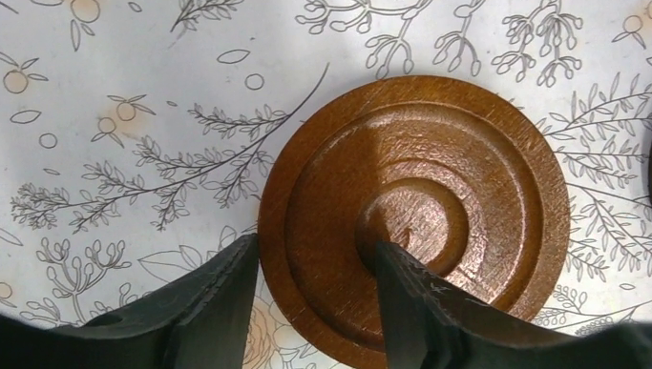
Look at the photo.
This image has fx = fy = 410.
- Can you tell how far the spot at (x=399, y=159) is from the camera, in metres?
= 0.143
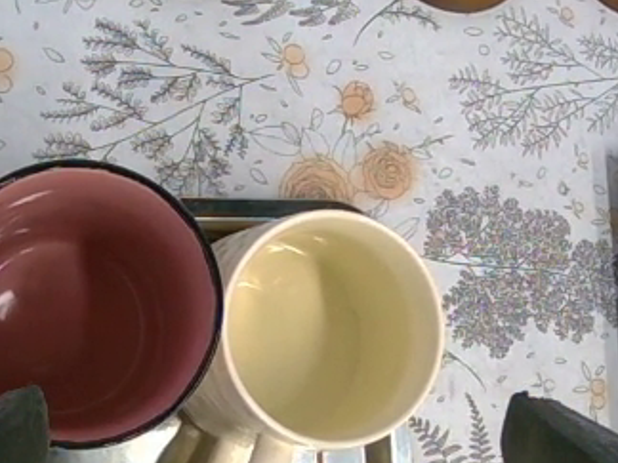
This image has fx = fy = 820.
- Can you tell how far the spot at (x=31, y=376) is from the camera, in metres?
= 0.340
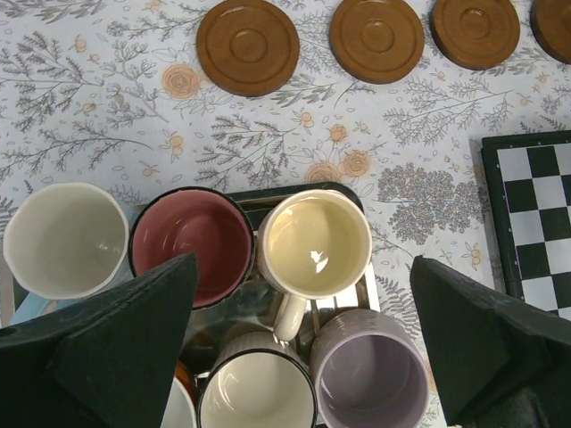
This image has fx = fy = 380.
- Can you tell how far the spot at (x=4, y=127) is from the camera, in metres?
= 0.393
